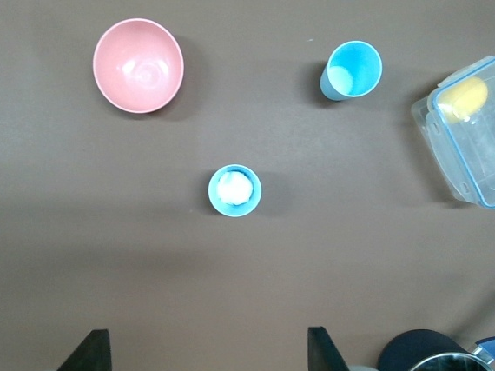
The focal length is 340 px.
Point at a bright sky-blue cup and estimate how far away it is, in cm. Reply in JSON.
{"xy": [353, 69], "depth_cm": 52.6}
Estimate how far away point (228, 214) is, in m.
0.53
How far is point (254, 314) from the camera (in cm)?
59.9
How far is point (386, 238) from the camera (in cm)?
58.0
